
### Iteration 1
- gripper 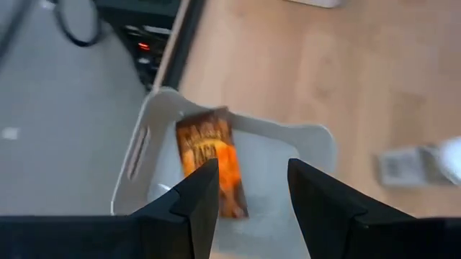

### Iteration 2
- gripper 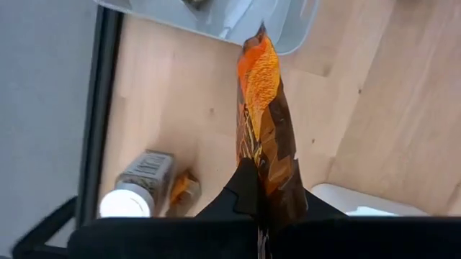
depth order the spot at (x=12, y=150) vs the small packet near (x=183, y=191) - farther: spot at (x=12, y=150)
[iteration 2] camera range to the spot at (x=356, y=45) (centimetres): 27.8
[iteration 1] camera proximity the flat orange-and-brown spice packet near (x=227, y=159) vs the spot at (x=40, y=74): flat orange-and-brown spice packet near (x=227, y=159)
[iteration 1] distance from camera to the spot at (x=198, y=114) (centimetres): 27.2
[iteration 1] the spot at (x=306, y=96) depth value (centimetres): 32.5
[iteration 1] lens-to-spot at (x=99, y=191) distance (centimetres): 105.6
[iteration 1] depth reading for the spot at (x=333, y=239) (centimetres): 6.8
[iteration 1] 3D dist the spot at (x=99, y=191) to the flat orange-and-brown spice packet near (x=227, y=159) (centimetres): 103.0
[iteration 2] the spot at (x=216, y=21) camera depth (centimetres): 26.3
